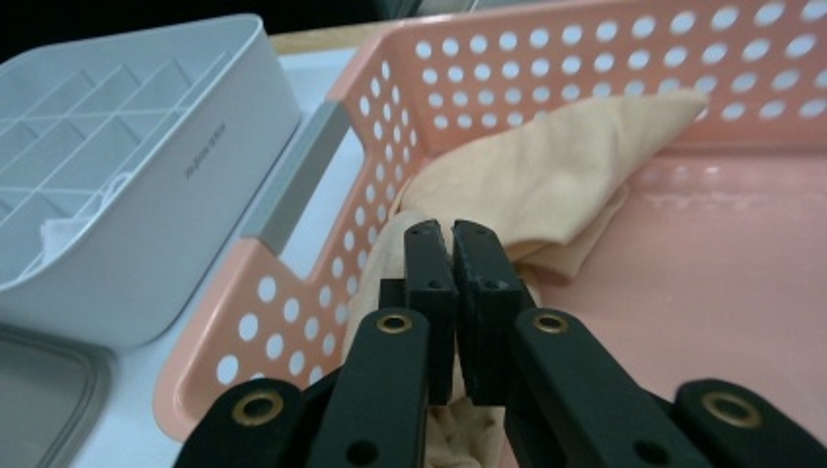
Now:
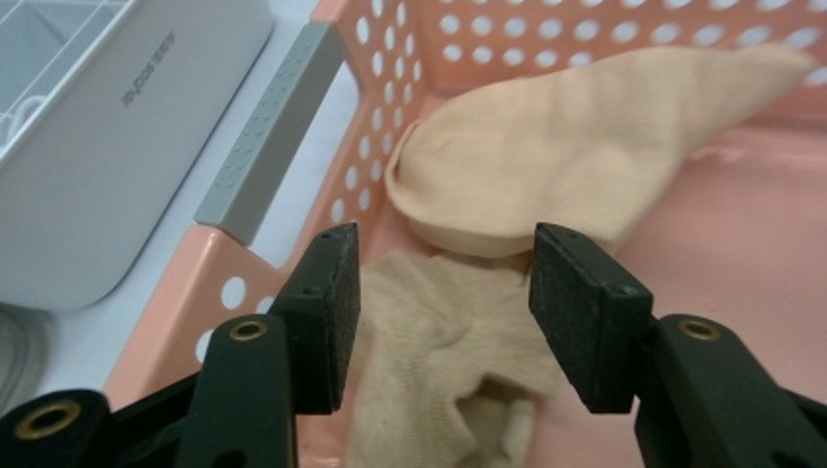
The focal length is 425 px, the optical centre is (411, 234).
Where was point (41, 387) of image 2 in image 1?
[102, 417]
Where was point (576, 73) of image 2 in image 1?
[534, 124]
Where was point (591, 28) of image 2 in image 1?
[544, 92]
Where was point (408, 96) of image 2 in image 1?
[406, 157]
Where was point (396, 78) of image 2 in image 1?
[395, 142]
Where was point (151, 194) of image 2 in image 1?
[200, 248]
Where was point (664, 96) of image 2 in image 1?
[597, 132]
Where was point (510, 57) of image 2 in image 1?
[486, 121]
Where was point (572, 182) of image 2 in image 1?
[533, 203]
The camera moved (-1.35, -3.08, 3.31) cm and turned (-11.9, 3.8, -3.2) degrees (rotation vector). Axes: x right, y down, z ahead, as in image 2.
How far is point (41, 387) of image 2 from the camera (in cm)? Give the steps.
Match in image 1: (102, 417)
Lens distortion: small
Without the rotation = (102, 417) rotated by (11.9, -3.8, 3.2) degrees = (70, 309)
Disparity in y = 309 - 387 = -78 px
Pixels from centre = 309 - 234 = 75 px
Depth = (focal length * move down - pixels from centre * move ahead) / disparity = (425 * (-3.08) - 75 * 3.31) / (-78) = (-1309 - 248.25) / (-78) = -1557.25 / (-78) = 20.0 cm
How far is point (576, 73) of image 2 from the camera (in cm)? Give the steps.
Match in image 1: (534, 124)
Lens distortion: small
Without the rotation = (534, 124) rotated by (11.9, -3.8, 3.2) degrees = (521, 33)
Disparity in x = 521 - 576 = -55 px
Pixels from centre = 521 - 411 = 110 px
Depth = (focal length * move right - pixels from centre * move ahead) / disparity = (425 * (-1.35) - 110 * 3.31) / (-55) = (-573.75 - 364.1) / (-55) = -937.85 / (-55) = 17.1 cm
